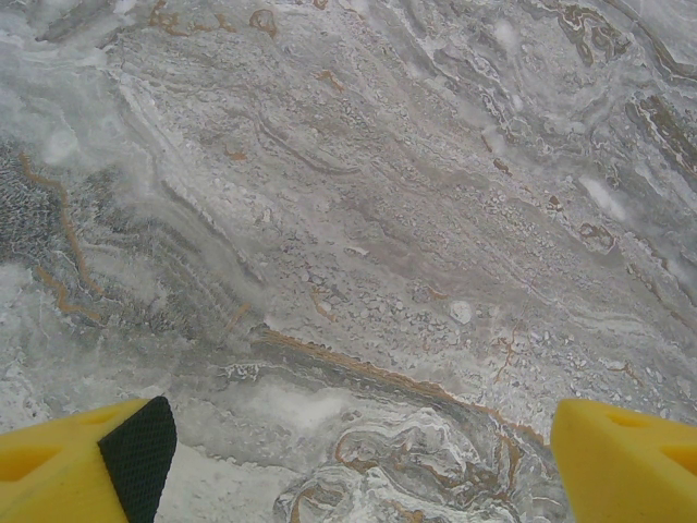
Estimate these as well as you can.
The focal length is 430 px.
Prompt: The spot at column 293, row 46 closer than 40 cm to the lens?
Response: Yes

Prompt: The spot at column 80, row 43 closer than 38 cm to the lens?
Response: Yes

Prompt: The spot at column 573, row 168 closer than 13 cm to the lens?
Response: No

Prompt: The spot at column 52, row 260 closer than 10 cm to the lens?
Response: No

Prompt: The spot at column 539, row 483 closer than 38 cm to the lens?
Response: Yes

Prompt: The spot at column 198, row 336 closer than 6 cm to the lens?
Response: No

